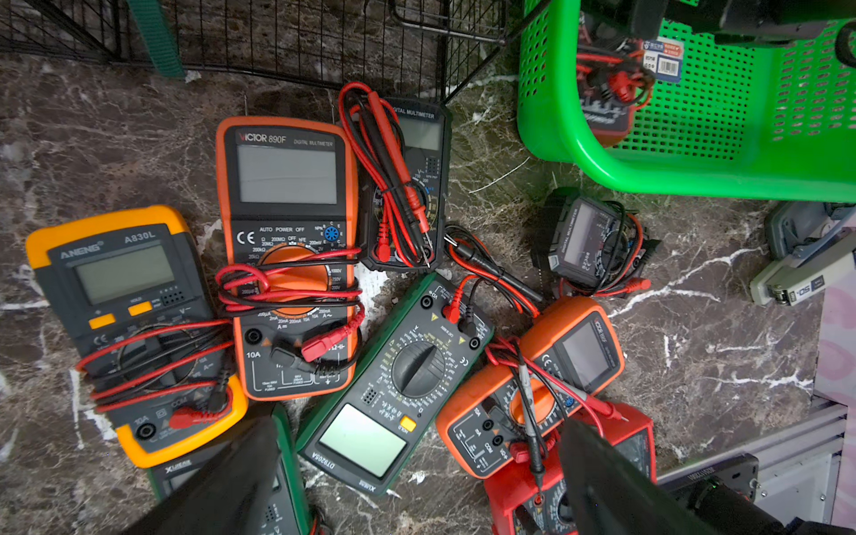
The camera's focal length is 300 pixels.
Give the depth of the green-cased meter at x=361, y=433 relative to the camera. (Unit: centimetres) 23.4 cm.
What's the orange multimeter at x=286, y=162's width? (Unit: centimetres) 7.5 cm.
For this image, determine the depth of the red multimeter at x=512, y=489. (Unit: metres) 0.253 m.
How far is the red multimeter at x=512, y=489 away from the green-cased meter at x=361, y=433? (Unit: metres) 0.137 m.
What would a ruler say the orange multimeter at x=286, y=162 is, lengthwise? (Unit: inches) 6.7 in.
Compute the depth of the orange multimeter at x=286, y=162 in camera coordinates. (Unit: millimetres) 183 mm.
